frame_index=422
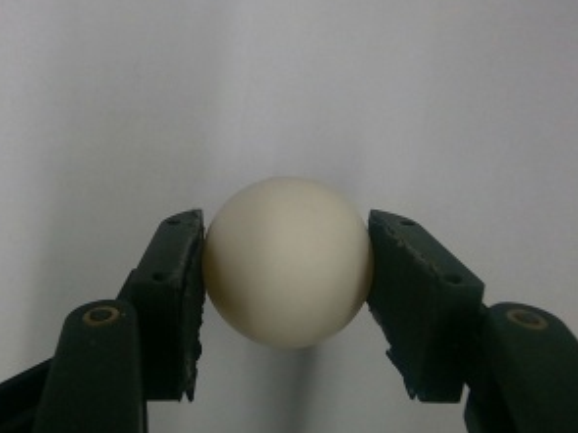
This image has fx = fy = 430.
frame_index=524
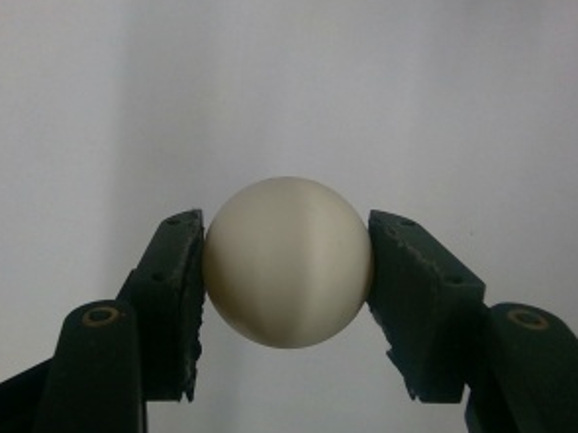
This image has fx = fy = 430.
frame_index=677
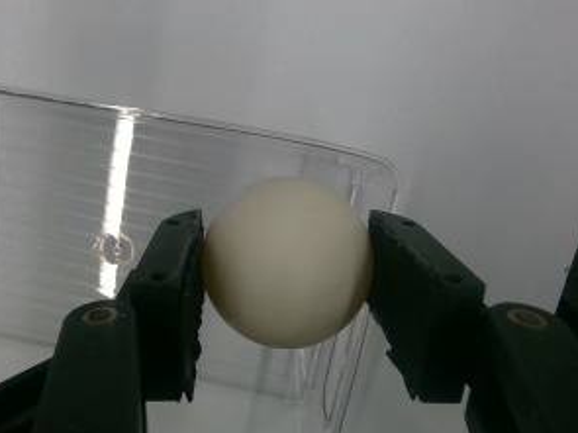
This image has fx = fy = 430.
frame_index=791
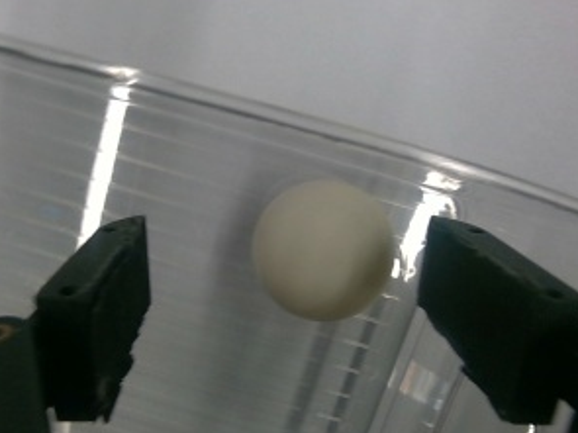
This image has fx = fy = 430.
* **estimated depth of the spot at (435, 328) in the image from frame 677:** 67 millimeters
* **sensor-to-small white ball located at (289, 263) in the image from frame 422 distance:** 78 millimeters
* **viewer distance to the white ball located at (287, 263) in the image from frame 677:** 78 millimeters
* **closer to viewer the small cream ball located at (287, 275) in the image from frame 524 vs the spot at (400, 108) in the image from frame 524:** the small cream ball located at (287, 275) in the image from frame 524
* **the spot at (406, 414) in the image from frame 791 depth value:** 175 millimeters
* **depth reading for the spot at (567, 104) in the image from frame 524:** 266 millimeters
